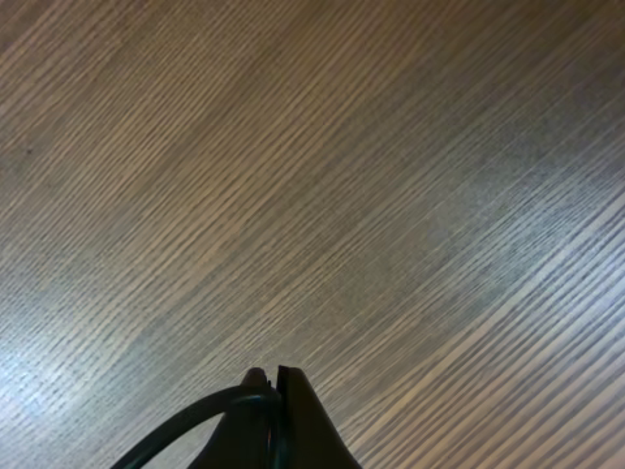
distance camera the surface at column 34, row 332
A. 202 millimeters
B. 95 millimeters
A.
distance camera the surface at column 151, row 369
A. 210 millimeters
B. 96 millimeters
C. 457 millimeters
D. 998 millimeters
A.
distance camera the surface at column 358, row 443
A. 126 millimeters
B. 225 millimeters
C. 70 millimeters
B.
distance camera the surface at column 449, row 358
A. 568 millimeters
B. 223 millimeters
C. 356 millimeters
B.
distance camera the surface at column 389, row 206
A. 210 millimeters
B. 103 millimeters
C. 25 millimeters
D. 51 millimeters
A.
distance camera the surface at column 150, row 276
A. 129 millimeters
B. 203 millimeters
B.
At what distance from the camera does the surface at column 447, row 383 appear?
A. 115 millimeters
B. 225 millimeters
B.
